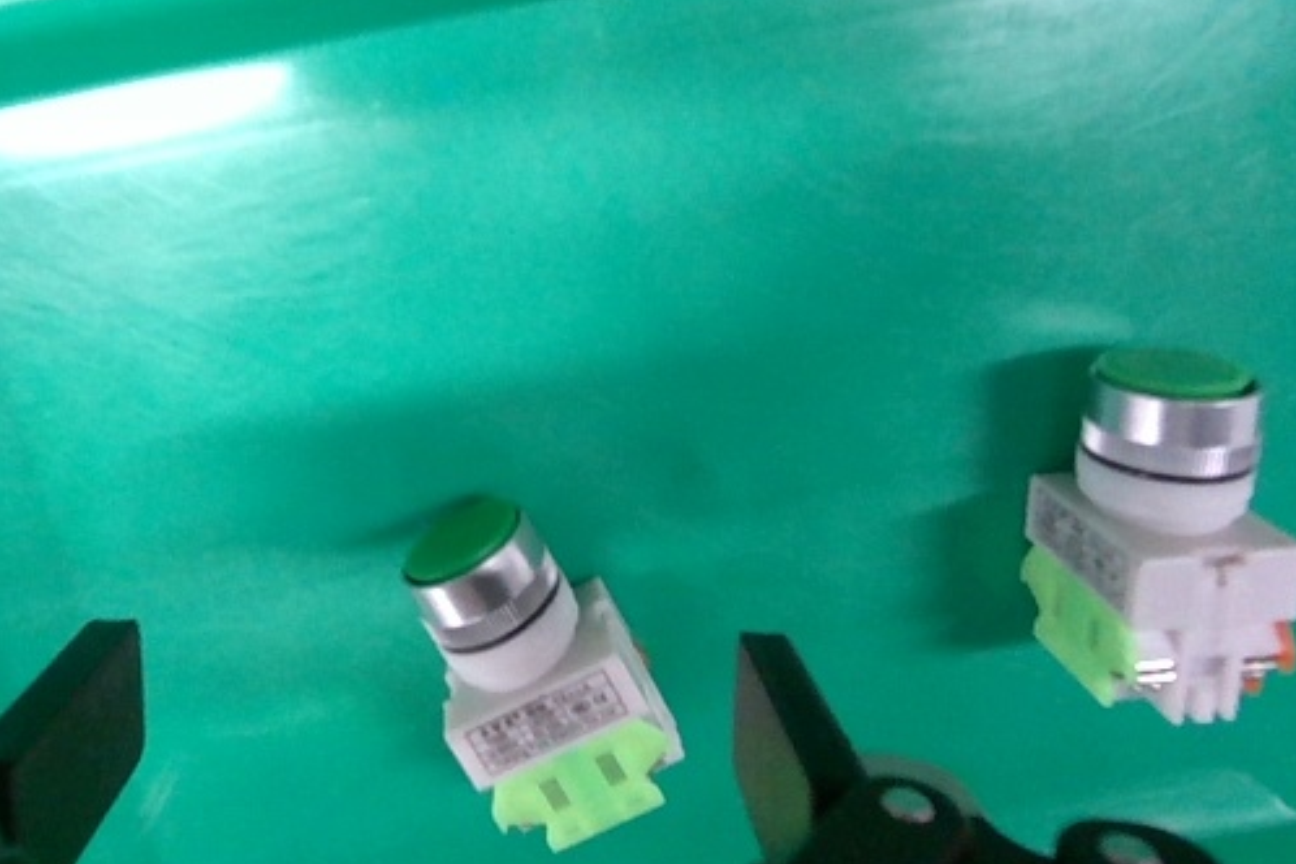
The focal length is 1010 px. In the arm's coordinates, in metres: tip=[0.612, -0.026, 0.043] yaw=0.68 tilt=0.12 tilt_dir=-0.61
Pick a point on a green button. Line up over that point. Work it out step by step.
Green button: pixel (534, 675)
Going straight down, the gripper lands at: (442, 624)
Error right in the picture ~ 0.017 m
Error up in the picture ~ -0.011 m
Picture right, in the arm's axes = (cos(yaw), sin(yaw)) = (cos(0.68), sin(0.68)) = (0.778, 0.629)
Picture up, in the arm's axes = (-sin(yaw), cos(yaw)) = (-0.629, 0.778)
Move = error right * picture right + error up * picture up = 0.017 * (0.778, 0.629) + (-0.011) * (-0.629, 0.778) = (0.020, 0.002) m
Goal = tip + move = (0.612, -0.026) + (0.020, 0.002) = (0.632, -0.024) m
Distance to move = sqrt(0.020**2 + 0.002**2) = 0.02010 m
Lined up before the move (within 0.02 m)? 0.02010 >= 0.02, so no
